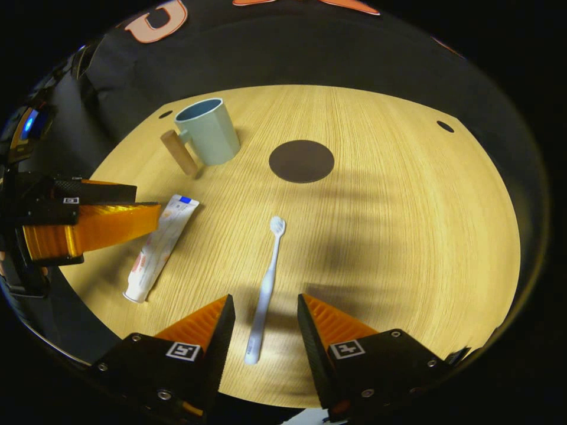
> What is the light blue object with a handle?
It is a mug.
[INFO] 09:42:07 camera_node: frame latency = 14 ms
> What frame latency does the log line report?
14 ms
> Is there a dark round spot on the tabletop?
Yes, there is a dark round spot on the tabletop.
> Work out which of point (287, 137) and point (264, 117) is closer to the camera. Tell me briefly.
Point (287, 137) is the nearer one.
> Depth to point (246, 274), please. Tell me briefly.
About 18.6 cm.
> How far from the camera would you say point (370, 197) is? Tell me briefly.
Maybe 22.4 cm.
> How far away from the viewer does the white toothbrush at (265, 288) sit? Tell me briefly.
It's roughly 17.2 cm from the lens.
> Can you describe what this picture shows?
A gripper with orange and black fingers is over a light wooden table holding a toothbrush, a white tube and a light blue mug, with another orange and black gripper at the left.
